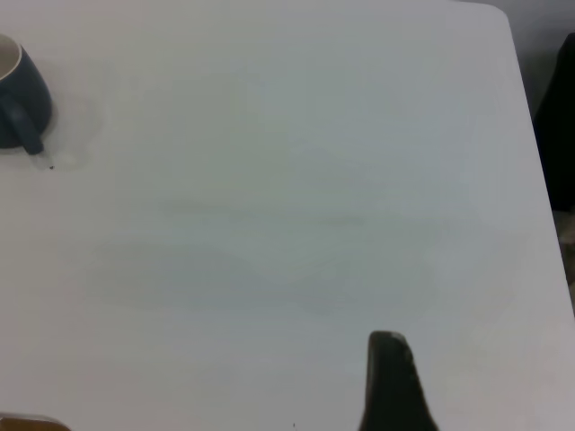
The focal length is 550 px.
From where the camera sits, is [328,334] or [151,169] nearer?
[328,334]

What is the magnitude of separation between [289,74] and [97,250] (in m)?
0.295

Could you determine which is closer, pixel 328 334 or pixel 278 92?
pixel 328 334

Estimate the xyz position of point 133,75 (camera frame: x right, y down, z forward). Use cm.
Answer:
(-16.9, -16.4, 62.2)

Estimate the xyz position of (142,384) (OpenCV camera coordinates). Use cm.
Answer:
(-11.4, 13.4, 44.7)

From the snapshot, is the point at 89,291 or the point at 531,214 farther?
the point at 531,214

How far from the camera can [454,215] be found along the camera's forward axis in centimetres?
54.6

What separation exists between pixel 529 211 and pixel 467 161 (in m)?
0.080

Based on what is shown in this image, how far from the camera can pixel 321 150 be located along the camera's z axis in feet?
1.903

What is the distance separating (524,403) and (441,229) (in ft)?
0.559

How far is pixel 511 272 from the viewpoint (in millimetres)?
516

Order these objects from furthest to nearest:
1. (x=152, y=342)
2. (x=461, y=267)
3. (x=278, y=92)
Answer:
1. (x=278, y=92)
2. (x=461, y=267)
3. (x=152, y=342)

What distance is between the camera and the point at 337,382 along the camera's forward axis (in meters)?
0.455

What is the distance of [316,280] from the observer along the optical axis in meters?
0.501

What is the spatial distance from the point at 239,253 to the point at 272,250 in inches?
1.24

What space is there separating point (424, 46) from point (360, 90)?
113 mm

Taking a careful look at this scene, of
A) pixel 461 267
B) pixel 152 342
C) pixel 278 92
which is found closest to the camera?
pixel 152 342

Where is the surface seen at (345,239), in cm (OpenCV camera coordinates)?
(6.0, 1.8, 52.5)

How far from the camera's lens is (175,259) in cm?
50.5

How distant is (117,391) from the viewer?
1.454 feet

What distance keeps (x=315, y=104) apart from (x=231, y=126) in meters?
0.099

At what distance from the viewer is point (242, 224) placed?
52.8 cm

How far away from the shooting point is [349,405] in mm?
447
